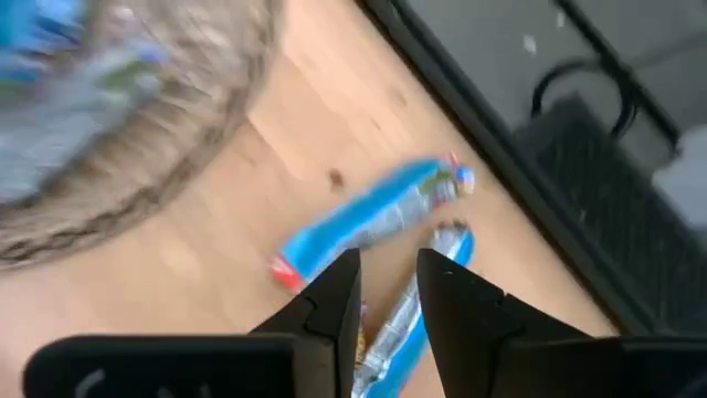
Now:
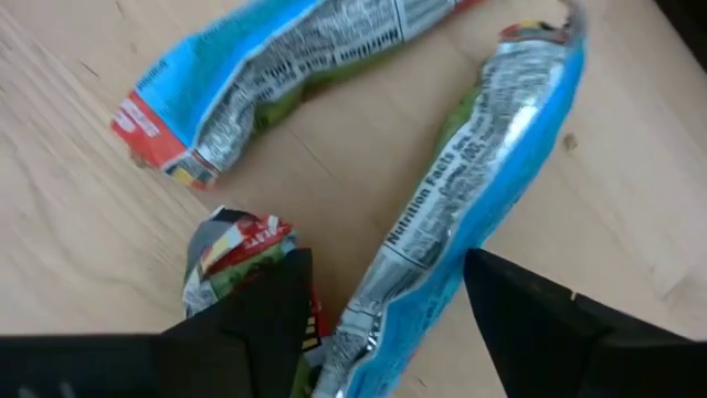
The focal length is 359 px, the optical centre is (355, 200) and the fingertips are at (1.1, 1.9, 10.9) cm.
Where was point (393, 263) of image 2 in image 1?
[390, 332]
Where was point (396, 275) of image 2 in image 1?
[392, 338]
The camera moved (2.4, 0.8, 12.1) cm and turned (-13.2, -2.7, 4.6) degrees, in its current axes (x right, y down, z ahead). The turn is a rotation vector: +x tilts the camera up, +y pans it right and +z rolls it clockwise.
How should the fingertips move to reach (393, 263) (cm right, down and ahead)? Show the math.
In image 1: (390, 332)
Lens distortion: small
With the camera's turn undone = (390, 332) rotated by (13.2, 2.7, -4.6) degrees = (412, 241)
Shift in y = 241 - 263 = -22 px
Pixels from centre = 241 - 200 = 41 px
Depth = (focal length × move down - pixels from centre × move ahead) / shift = (359 × 0.8 - 41 × 12.1) / (-22) = (287.2 - 496.1) / (-22) = -208.9 / (-22) = 9.5 cm
Right of the camera = (x - centre x) × depth / focal length = (393 - 355) × 9.5 / 359 = 1.0 cm
Down from the camera = (y - centre y) × depth / focal length = (263 - 200) × 9.5 / 359 = 1.7 cm
From the fingertips = (right, down, depth) - fingertips = (1.0, 1.7, 9.5) - (1.1, 1.9, 10.9) = (-0.1, -0.2, -1.4) cm
Between the fingers? yes
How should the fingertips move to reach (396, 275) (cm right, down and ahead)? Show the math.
In image 1: (392, 338)
Lens distortion: small
With the camera's turn undone = (392, 338) rotated by (13.2, 2.7, -4.6) degrees = (414, 246)
Shift in y = 246 - 275 = -29 px
Pixels from centre = 246 - 200 = 46 px
Depth = (focal length × move down - pixels from centre × move ahead) / shift = (359 × 0.8 - 46 × 12.1) / (-29) = (287.2 - 556.6) / (-29) = -269.4 / (-29) = 9.3 cm
Right of the camera = (x - centre x) × depth / focal length = (396 - 355) × 9.3 / 359 = 1.1 cm
Down from the camera = (y - centre y) × depth / focal length = (275 - 200) × 9.3 / 359 = 1.9 cm
From the fingertips = (right, down, depth) - fingertips = (1.1, 1.9, 9.3) - (1.1, 1.9, 10.9) = (0.0, 0.0, -1.6) cm
Between the fingers? yes
